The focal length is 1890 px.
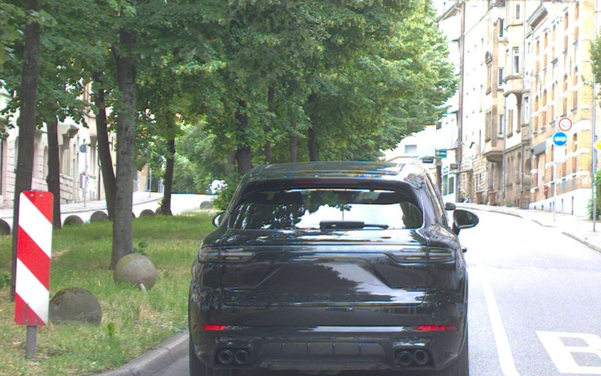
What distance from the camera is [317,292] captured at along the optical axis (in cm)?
1220

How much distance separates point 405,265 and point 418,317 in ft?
1.12

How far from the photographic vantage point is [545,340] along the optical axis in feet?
59.3

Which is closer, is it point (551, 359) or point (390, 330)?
point (390, 330)

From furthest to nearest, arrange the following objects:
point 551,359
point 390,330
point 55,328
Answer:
point 551,359 > point 55,328 > point 390,330

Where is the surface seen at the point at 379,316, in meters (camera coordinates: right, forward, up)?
(0.51, 12.16, -0.82)

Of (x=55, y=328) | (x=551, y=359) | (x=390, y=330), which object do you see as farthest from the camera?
(x=551, y=359)

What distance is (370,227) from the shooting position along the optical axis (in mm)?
12368

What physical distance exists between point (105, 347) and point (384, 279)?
321 cm

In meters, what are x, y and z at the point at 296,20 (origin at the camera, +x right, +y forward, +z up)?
(-0.06, 28.61, 2.51)

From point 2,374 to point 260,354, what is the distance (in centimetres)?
189

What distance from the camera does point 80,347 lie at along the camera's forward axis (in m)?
14.7

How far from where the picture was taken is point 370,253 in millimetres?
12178

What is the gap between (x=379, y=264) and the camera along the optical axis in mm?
12175

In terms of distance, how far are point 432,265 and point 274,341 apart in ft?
3.73

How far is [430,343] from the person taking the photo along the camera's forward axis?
11886mm

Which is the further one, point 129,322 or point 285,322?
point 129,322

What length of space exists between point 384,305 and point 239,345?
978 millimetres

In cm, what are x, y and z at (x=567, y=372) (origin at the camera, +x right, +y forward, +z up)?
(216, 1528, -148)

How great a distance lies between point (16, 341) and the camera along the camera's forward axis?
14.6 m

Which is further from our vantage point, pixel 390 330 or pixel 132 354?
pixel 132 354

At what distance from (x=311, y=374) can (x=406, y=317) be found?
2.37ft

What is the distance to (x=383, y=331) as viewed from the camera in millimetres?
12139
